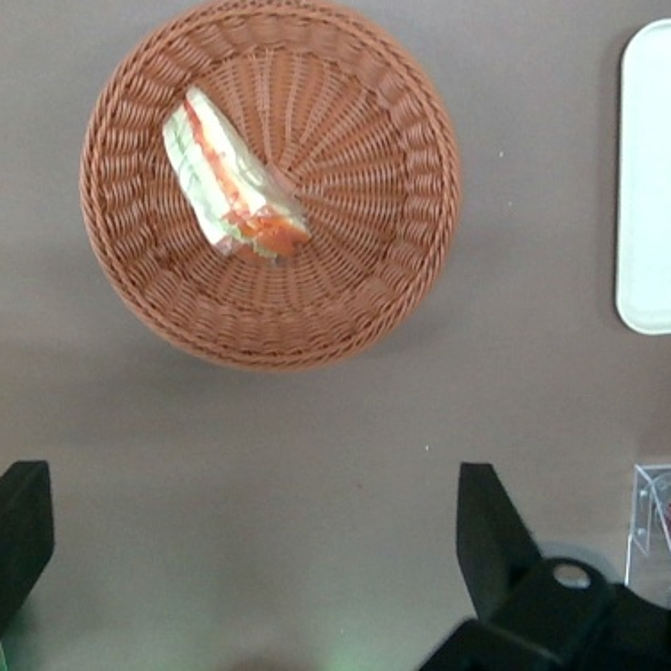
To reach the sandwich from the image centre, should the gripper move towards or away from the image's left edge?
Towards

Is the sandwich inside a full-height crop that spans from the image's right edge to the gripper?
No

